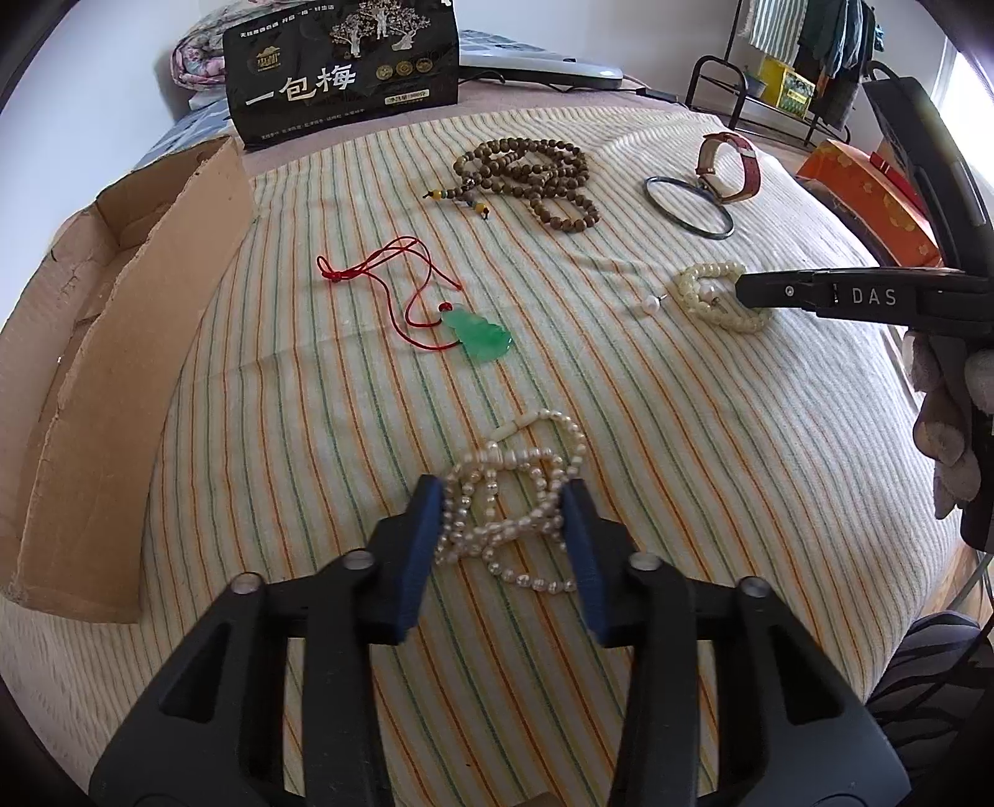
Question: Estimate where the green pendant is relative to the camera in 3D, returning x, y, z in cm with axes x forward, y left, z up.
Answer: (14.6, 0.5, 1.9)

